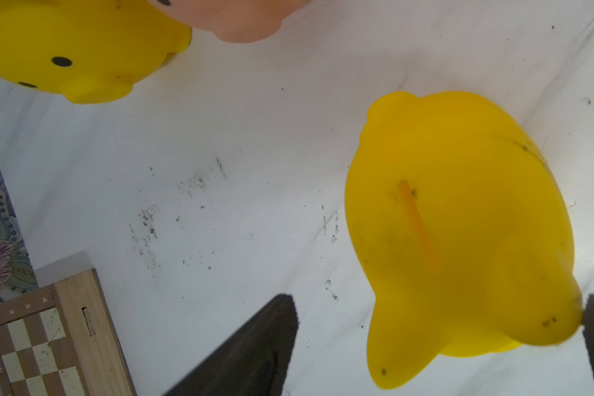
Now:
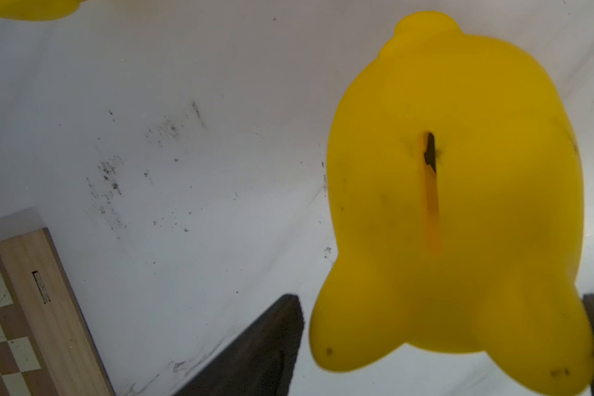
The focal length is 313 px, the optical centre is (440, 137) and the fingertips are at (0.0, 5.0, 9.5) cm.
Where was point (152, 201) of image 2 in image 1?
[182, 243]
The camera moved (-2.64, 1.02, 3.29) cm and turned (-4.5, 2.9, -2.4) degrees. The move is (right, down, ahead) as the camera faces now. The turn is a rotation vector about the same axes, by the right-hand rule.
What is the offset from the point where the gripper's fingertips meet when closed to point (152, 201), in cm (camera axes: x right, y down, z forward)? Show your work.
In image 1: (182, 243)
Lens distortion: small
With the camera's turn undone = (182, 243) rotated by (4.5, -2.9, 2.4) degrees = (157, 209)
Shift in y = 209 - 201 = 8 px, too small to triangulate
Depth by eye ≈ 23.2 cm
Right of the camera ≈ -21.5 cm
Down from the camera ≈ 4.5 cm
From the fingertips = (right, down, depth) - fingertips = (-21.5, 4.5, 23.2) - (0.0, 5.0, 9.5) = (-21.5, -0.5, 13.7) cm
Would the fingertips close on that exact spot? no
